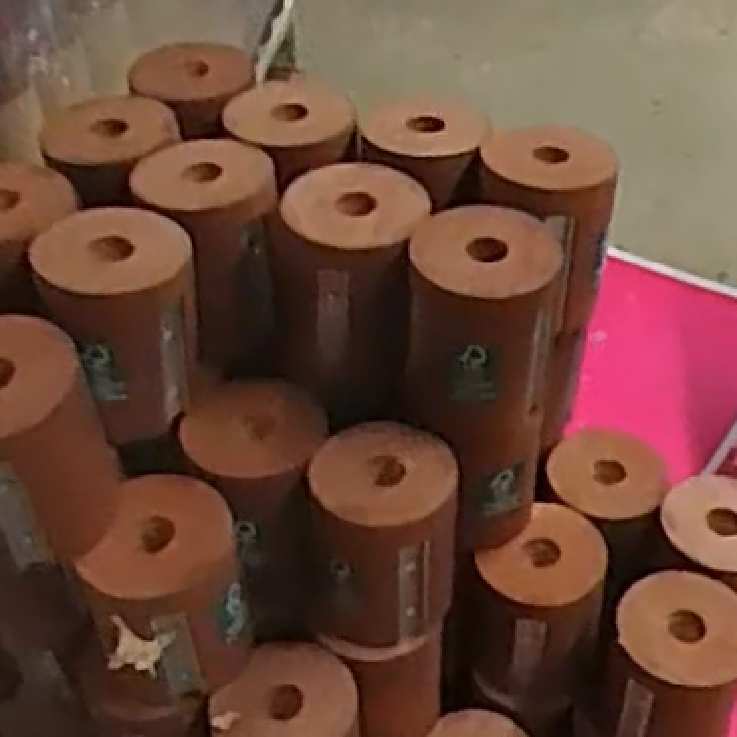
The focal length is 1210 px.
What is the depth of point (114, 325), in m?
0.61
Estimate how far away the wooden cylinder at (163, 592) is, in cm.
64.3
